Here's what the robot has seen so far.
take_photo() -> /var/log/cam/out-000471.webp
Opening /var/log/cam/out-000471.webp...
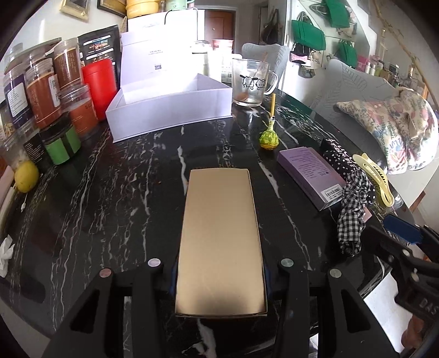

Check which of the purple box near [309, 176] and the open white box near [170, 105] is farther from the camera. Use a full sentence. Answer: Ranking the purple box near [309, 176] and the open white box near [170, 105] by depth, the farther comes out as the open white box.
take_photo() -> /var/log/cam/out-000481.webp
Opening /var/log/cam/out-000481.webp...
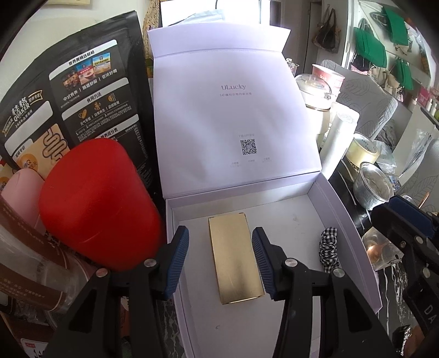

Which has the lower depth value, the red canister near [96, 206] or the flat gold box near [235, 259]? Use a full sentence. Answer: Weighing the red canister near [96, 206] against the flat gold box near [235, 259] for camera distance, the nearer is the red canister.
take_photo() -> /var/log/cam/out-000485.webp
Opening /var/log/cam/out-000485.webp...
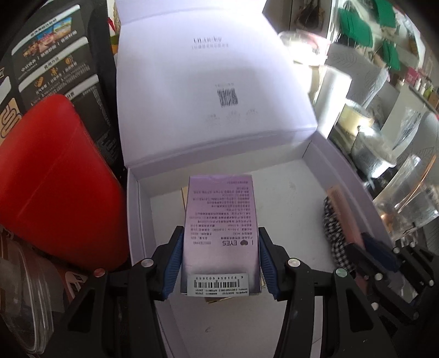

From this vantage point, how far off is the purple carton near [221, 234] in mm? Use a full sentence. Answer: Looking through the camera, the purple carton near [221, 234] is about 111 mm away.
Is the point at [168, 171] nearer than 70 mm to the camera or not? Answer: No
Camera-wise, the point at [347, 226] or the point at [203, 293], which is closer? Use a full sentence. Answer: Of the point at [347, 226] and the point at [203, 293], the one in front from the camera's view is the point at [203, 293].
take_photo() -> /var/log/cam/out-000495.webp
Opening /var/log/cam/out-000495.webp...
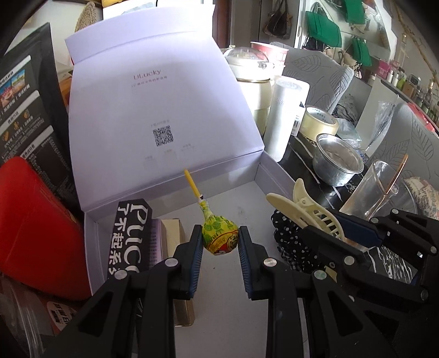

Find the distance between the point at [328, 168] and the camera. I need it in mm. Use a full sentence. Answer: Relative to the camera, the point at [328, 168] sits at a depth of 217 mm.
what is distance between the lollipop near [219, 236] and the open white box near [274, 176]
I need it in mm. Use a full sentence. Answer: The distance of the lollipop near [219, 236] from the open white box near [274, 176] is about 120 mm.
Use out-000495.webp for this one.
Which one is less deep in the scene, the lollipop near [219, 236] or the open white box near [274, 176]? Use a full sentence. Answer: Between the open white box near [274, 176] and the lollipop near [219, 236], the nearer to the camera turns out to be the lollipop.
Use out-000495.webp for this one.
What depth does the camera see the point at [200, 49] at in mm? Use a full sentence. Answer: Looking through the camera, the point at [200, 49] is about 182 mm away.
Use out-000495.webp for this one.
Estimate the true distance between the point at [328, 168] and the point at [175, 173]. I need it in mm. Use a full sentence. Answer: The real-world distance between the point at [328, 168] and the point at [175, 173] is approximately 217 mm.
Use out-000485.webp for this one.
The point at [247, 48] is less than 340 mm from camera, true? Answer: Yes
